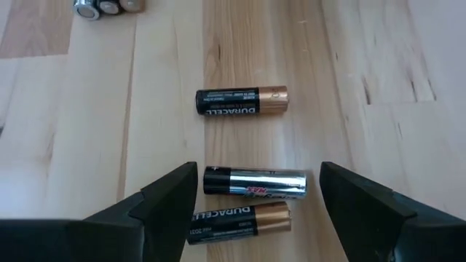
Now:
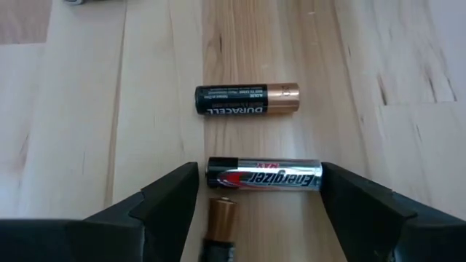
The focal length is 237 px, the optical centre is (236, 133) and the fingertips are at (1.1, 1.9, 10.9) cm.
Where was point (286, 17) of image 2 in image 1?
[279, 26]
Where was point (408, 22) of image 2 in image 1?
[391, 30]
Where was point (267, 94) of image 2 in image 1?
[259, 96]
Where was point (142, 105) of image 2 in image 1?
[150, 108]
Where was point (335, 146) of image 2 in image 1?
[322, 144]
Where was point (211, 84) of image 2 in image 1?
[210, 88]
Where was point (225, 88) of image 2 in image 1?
[221, 91]
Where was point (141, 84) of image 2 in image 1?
[149, 89]
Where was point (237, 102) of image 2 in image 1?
[232, 104]
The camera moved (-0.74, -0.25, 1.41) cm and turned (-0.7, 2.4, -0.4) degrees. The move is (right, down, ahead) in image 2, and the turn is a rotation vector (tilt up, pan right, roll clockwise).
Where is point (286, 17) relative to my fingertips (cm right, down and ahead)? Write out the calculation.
Same point in image 1: (279, 26)
Lens distortion: small
Corrected for the turn = (279, 26) rotated by (0.7, -2.4, 0.4) degrees = (270, 24)
Shift in x = 270 - 286 = -16 px
Pixels from centre = 270 - 236 = 34 px
Depth = (focal length × move right - pixels from centre × move ahead) / shift = (237 × (-0.74) - 34 × 1.41) / (-16) = (-175.38 - 47.94) / (-16) = -223.32 / (-16) = 14.0 cm
Right of the camera = (x - centre x) × depth / focal length = (286 - 236) × 14.0 / 237 = 3.0 cm
Down from the camera = (y - centre y) × depth / focal length = (17 - 133) × 14.0 / 237 = -6.9 cm
Offset = (right, down, depth) - fingertips = (3.0, -6.9, 14.0) - (1.1, 1.9, 10.9) = (1.9, -8.8, 3.1) cm
Between the fingers? no
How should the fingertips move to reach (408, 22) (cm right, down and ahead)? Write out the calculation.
Same point in image 1: (391, 30)
Lens distortion: small
Corrected for the turn = (391, 30) rotated by (0.7, -2.4, 0.4) degrees = (379, 30)
Shift in x = 379 - 408 = -29 px
Pixels from centre = 379 - 236 = 143 px
Depth = (focal length × move right - pixels from centre × move ahead) / shift = (237 × (-0.74) - 143 × 1.41) / (-29) = (-175.38 - 201.63) / (-29) = -377.01 / (-29) = 13.0 cm
Right of the camera ≈ 9.6 cm
Down from the camera ≈ -6.1 cm
Offset = (right, down, depth) - fingertips = (9.6, -6.1, 13.0) - (1.1, 1.9, 10.9) = (8.5, -8.0, 2.1) cm
Between the fingers? no
